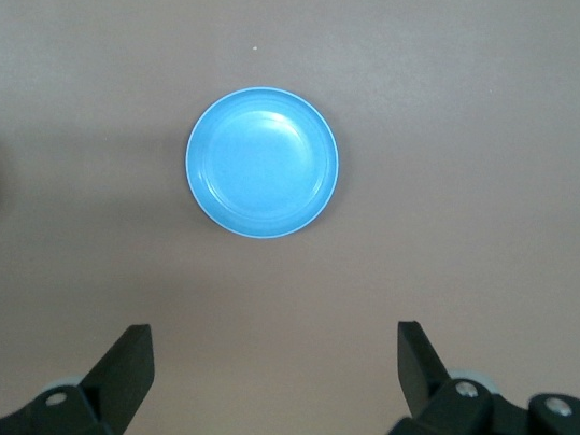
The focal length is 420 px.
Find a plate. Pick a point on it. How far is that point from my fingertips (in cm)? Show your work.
Where the fingertips would meet: pixel (275, 329), depth ≈ 16.4 cm
Plate: pixel (260, 152), depth ≈ 55.4 cm
Ahead = object depth − fingertip depth = 55.4 − 16.4 = 39.0 cm
Right of the fingertips ≈ -4.5 cm
Down from the fingertips ≈ -9.4 cm
Straight-line distance = √(ahead² + right² + down²) = √(39.0² + (-4.5)² + (-9.4)²) = 40.4 cm
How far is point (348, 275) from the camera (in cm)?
59.1
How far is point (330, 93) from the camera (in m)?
0.551
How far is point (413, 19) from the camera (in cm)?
53.7
